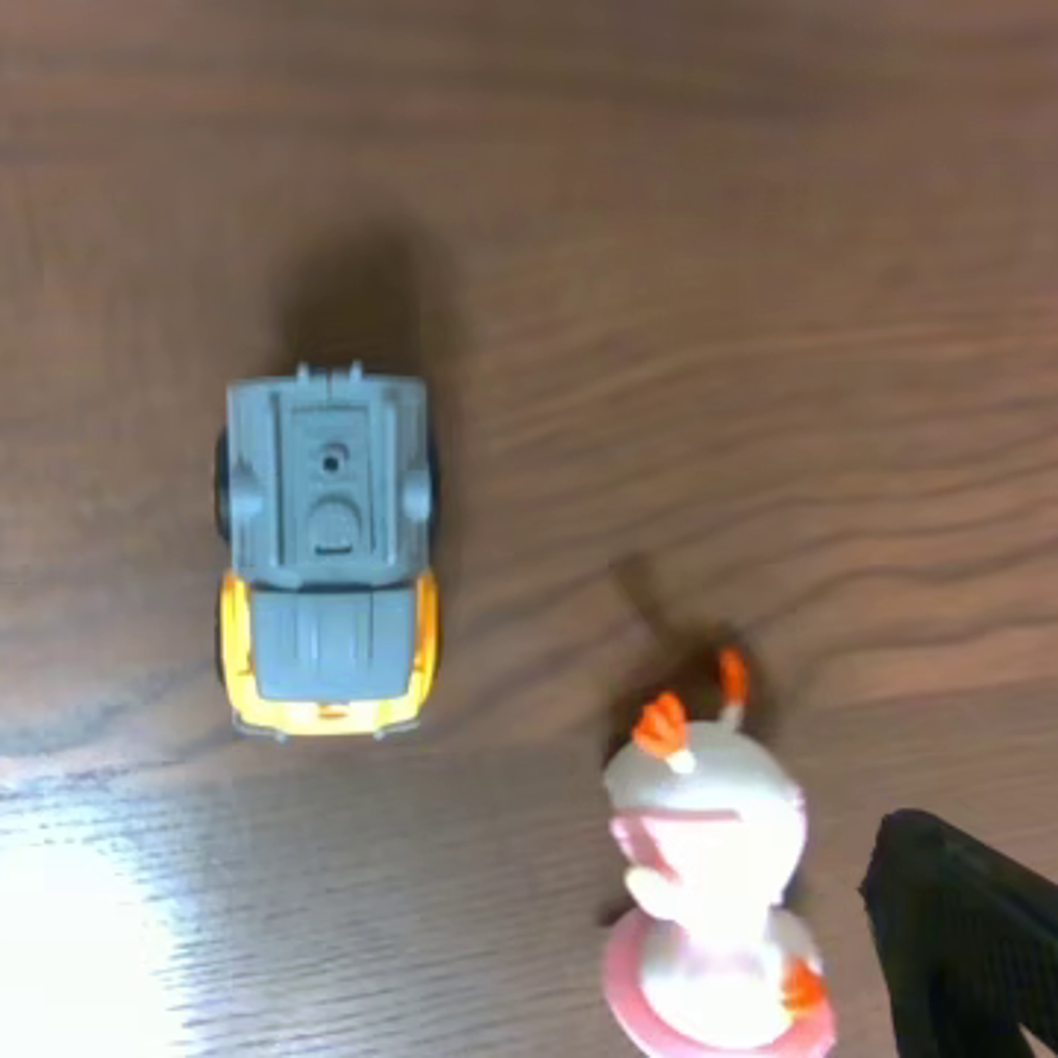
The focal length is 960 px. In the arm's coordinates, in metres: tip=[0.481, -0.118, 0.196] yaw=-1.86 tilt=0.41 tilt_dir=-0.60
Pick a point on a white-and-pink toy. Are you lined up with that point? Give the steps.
White-and-pink toy: at (709, 959)
Going straight down, the gripper lands at: (337, 648)
Gap right in the image ~ 0.110 m
Gap up in the image ~ -0.098 m
Image right, in the arm's axes = (cos(yaw), sin(yaw)) = (cos(-1.86), sin(-1.86)) = (-0.285, -0.958)
Image up, in the arm's axes = (-sin(yaw), cos(yaw)) = (0.958, -0.285)
Move = gap right * image right + gap up * image up = 0.110 * (-0.285, -0.958) + (-0.098) * (0.958, -0.285) = (-0.125, -0.077) m
Target = tip + move = (0.481, -0.118) + (-0.125, -0.077) = (0.356, -0.195) m
Length of the move = sqrt((-0.125)**2 + (-0.077)**2) = 0.147 m
Lined up (within 0.02 m)? 0.147 >= 0.02, so no
